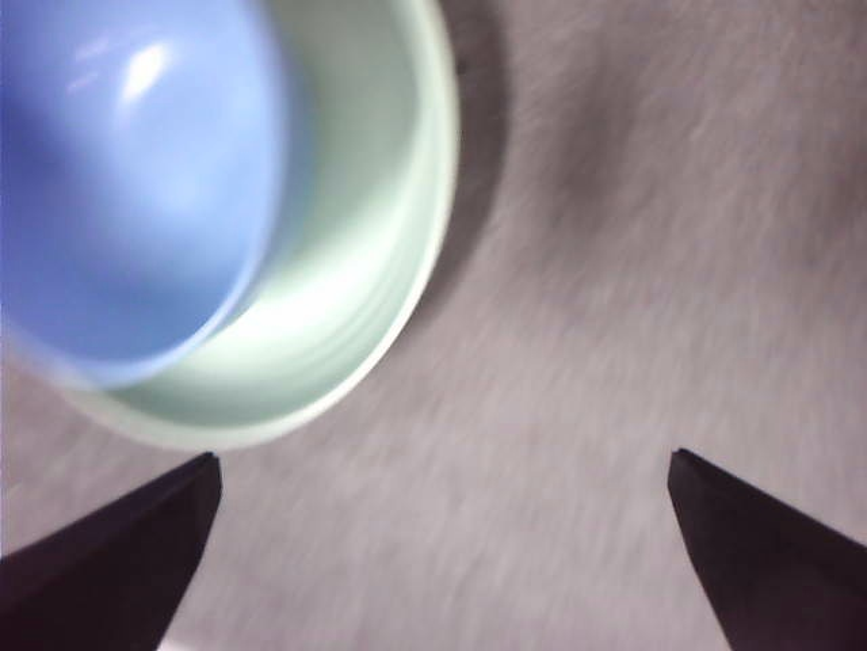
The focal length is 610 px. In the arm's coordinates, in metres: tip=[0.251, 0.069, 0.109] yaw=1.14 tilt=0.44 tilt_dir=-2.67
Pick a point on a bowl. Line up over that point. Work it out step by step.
Bowl: pixel (129, 176)
Where the gripper would land: (539, 386)
Gap right in the image ≈ -0.160 m
Gap up in the image ≈ 0.072 m
Image right, in the arm's axes = (cos(yaw), sin(yaw)) = (cos(1.14), sin(1.14)) = (0.418, 0.909)
Image up, in the arm's axes = (-sin(yaw), cos(yaw)) = (-0.909, 0.418)
Move = gap right * image right + gap up * image up = -0.160 * (0.418, 0.909) + 0.072 * (-0.909, 0.418) = (-0.132, -0.115) m
New position = tip + move = (0.251, 0.069) + (-0.132, -0.115) = (0.119, -0.046) m
Length of the move = sqrt((-0.132)^2 + (-0.115)^2) = 0.175 m
Lined up to begin with (within 0.02 m)? 0.175 >= 0.02, so no
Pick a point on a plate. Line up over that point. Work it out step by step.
Plate: pixel (366, 258)
Where the gripper would land: (539, 386)
Gap right in the image ≈ -0.063 m
Gap up in the image ≈ 0.043 m
Image right, in the arm's axes = (cos(yaw), sin(yaw)) = (cos(1.14), sin(1.14)) = (0.418, 0.909)
Image up, in the arm's axes = (-sin(yaw), cos(yaw)) = (-0.909, 0.418)
Move = gap right * image right + gap up * image up = -0.063 * (0.418, 0.909) + 0.043 * (-0.909, 0.418) = (-0.065, -0.039) m
New position = tip + move = (0.251, 0.069) + (-0.065, -0.039) = (0.186, 0.030) m
Length of the move = sqrt((-0.065)^2 + (-0.039)^2) = 0.076 m
Lined up to begin with (within 0.02 m)? 0.076 >= 0.02, so no
